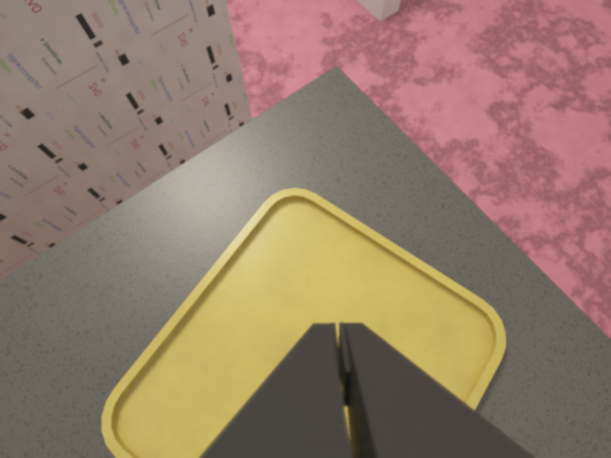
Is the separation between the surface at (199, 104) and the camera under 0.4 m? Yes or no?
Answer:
no
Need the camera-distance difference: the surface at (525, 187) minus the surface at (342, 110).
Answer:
Roughly 0.875 m farther from the camera.
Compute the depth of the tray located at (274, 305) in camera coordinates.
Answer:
The depth is 0.375 m.
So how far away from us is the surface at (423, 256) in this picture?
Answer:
Estimated at 0.392 m.
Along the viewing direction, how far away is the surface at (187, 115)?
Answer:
Around 0.800 m.
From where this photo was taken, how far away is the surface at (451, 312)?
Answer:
About 0.370 m.
